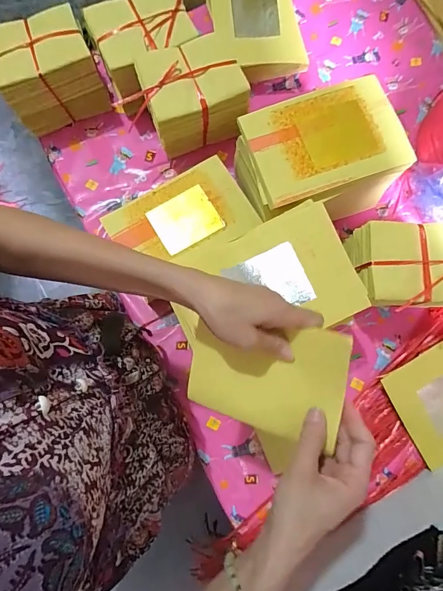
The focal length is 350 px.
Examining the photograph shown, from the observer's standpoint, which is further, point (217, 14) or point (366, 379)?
point (217, 14)

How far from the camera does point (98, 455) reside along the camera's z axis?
261 mm

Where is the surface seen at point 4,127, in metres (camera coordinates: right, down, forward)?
(-0.927, -0.717, 1.508)

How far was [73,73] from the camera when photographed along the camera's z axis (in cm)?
59.8

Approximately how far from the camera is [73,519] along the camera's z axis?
205 millimetres

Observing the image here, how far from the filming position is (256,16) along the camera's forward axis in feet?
2.242

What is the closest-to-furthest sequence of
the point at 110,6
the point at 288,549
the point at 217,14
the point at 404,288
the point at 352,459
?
1. the point at 288,549
2. the point at 352,459
3. the point at 404,288
4. the point at 110,6
5. the point at 217,14

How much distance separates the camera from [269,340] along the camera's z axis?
0.331 m

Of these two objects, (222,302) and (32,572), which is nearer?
(32,572)

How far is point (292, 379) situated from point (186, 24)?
0.602 m

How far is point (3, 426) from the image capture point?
0.684 feet

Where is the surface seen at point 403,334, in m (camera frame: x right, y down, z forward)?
(0.331, 0.071, 0.644)

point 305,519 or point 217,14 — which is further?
point 217,14

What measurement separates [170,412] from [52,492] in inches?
10.27

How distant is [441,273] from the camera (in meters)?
0.525

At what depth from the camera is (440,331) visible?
612mm

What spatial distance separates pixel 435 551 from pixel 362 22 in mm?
941

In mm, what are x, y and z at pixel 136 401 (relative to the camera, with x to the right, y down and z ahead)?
(-98, 123, 409)

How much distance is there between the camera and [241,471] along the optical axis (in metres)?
0.583

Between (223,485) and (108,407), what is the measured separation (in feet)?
1.169

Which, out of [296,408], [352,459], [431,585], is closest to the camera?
[352,459]

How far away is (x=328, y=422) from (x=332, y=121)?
440 millimetres

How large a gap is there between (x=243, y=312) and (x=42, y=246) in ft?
0.622
